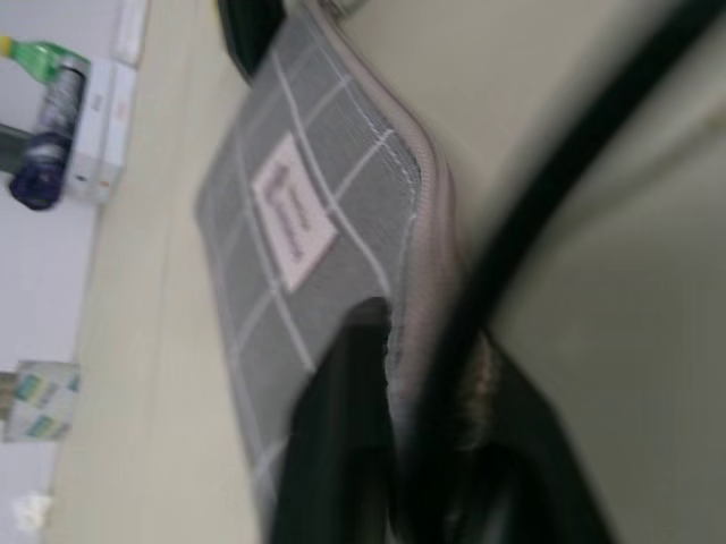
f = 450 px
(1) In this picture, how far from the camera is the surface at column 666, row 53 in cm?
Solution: 9.1
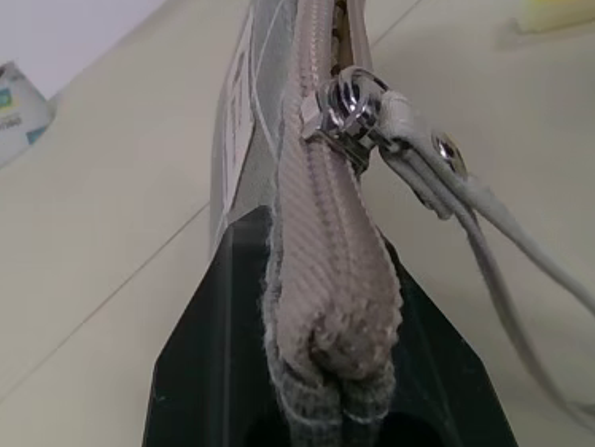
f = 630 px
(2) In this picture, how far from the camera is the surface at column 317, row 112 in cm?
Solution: 8.0
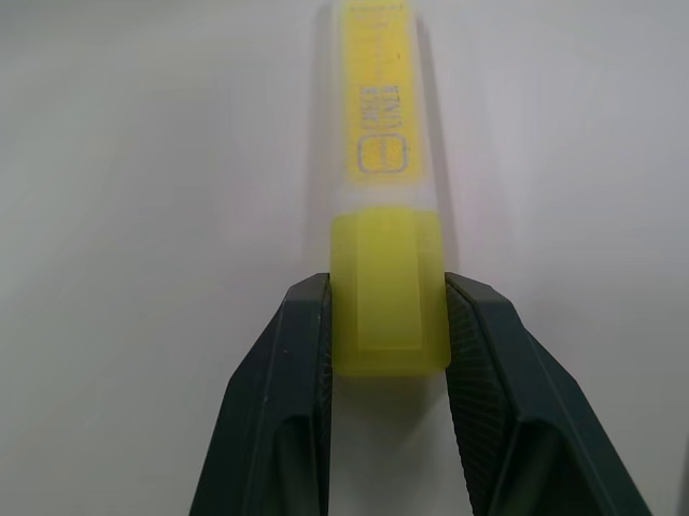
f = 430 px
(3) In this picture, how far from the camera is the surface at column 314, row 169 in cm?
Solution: 12.1
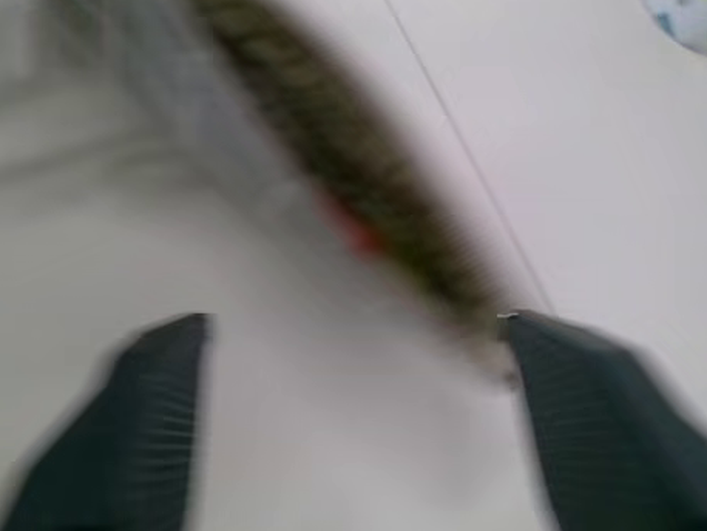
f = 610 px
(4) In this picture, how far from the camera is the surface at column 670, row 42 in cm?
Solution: 53.8
